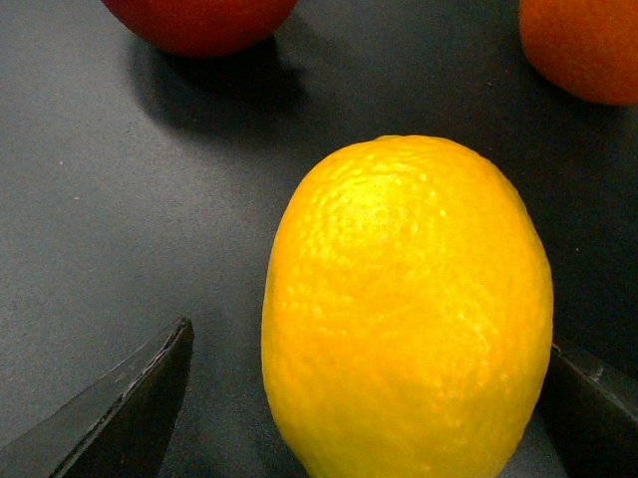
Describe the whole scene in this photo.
A bright yellow, lemon-like object with dimpled skin lies on a dark grey surface, between two dark gripper fingers. Part of a smooth red object shows at the top left, and part of an orange one at the top right.

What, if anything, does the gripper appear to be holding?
It does not appear to be holding anything, as its dark fingers are spread apart.

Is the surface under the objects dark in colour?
Yes, it is dark.

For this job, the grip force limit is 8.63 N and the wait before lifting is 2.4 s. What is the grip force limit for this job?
8.63 N

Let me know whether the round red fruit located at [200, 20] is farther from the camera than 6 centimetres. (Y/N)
Y

